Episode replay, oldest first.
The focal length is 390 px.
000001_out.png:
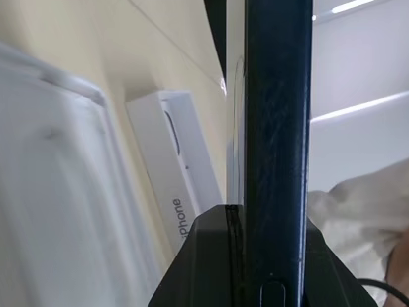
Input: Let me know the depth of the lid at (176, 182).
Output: 0.282m
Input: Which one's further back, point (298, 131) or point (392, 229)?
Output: point (392, 229)
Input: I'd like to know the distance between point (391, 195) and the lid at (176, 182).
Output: 0.771m
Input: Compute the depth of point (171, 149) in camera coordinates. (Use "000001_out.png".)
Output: 0.280m
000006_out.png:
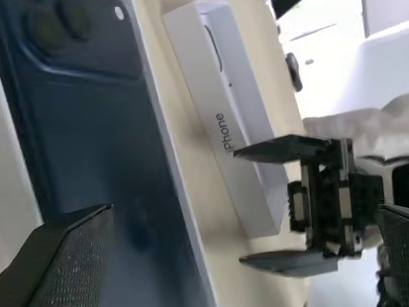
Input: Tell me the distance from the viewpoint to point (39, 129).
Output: 0.128m
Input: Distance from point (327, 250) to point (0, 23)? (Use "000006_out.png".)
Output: 0.209m
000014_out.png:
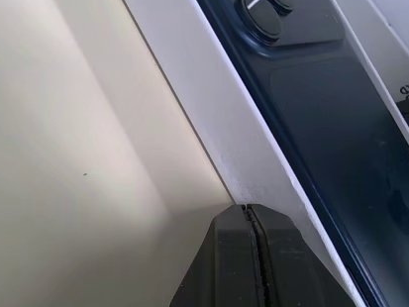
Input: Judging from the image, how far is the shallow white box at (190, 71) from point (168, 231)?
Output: 0.042m
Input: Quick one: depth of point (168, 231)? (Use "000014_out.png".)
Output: 0.097m
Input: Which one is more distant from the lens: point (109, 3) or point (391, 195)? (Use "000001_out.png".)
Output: point (391, 195)
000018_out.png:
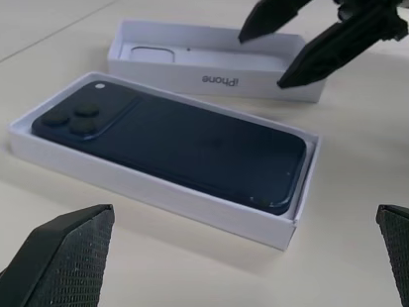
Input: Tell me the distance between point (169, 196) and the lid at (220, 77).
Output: 0.138m
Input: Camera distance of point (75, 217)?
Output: 0.086m
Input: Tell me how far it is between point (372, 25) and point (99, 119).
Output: 0.171m
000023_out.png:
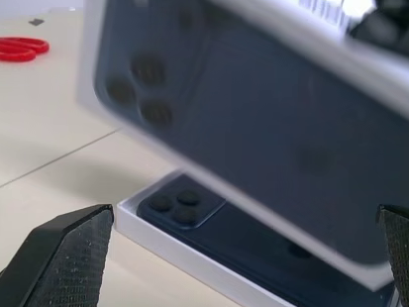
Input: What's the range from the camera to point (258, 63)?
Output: 0.136m
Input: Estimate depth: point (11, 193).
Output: 0.262m
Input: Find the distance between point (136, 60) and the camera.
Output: 0.158m
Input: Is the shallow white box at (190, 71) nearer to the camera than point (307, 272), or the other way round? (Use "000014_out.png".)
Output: point (307, 272)
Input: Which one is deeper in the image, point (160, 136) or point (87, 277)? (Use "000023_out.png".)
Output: point (160, 136)
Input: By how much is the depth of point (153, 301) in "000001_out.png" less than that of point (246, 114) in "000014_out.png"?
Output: 0.030m
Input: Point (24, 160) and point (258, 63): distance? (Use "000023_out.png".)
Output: 0.227m
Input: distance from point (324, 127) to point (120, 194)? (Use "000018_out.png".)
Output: 0.167m
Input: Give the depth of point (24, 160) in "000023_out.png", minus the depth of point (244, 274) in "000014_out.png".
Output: 0.234m
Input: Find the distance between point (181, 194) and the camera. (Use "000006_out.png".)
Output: 0.214m
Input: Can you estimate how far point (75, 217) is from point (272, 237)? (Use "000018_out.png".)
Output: 0.125m
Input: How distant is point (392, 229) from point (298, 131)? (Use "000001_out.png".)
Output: 0.943m
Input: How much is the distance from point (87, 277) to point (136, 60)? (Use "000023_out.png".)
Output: 0.098m
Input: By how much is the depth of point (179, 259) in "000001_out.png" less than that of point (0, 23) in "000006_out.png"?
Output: 0.055m
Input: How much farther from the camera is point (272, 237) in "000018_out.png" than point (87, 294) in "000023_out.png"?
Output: 0.108m
